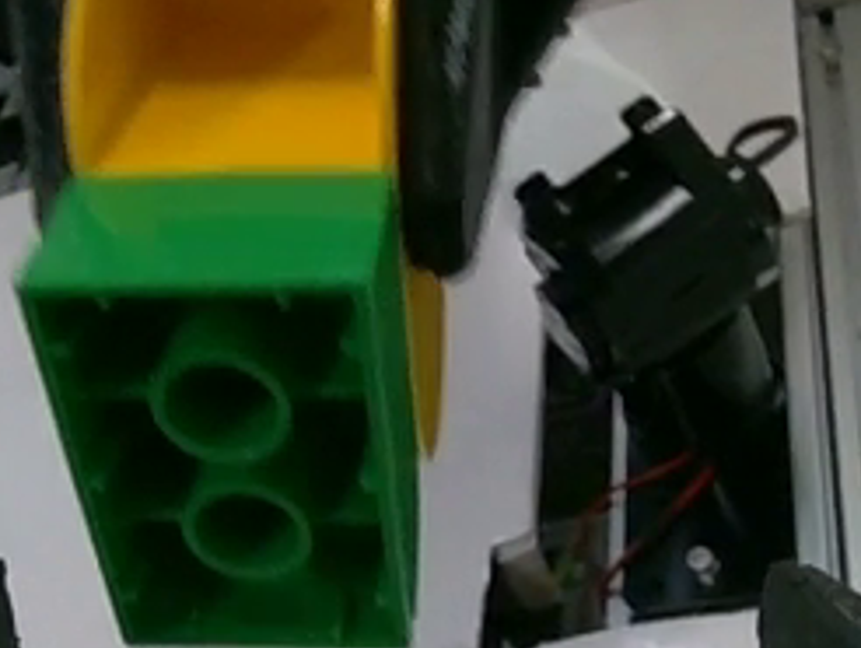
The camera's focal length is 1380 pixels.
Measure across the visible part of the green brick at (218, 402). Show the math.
True size ≈ 4.8 cm
Edge pixels: (218, 180), (218, 646)
Size in pixels = 646 - 180 = 466 px
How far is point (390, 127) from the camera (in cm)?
13.0
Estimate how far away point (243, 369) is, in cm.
12.9
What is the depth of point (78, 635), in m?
0.676
